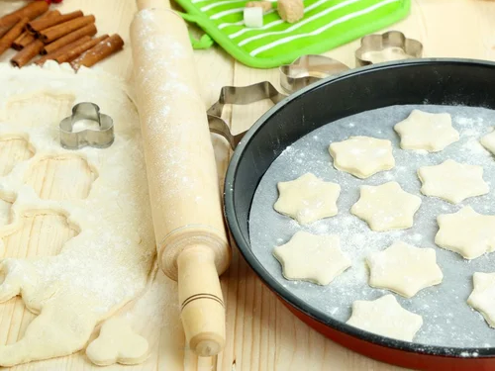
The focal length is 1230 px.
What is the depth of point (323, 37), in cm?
110.4
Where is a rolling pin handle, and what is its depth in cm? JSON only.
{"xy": [201, 301], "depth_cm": 80.0}
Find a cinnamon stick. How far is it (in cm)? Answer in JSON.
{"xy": [64, 28], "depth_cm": 110.7}
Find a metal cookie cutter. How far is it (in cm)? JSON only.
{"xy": [239, 100], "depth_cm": 102.1}
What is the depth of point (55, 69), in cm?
105.0
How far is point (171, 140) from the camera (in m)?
0.90
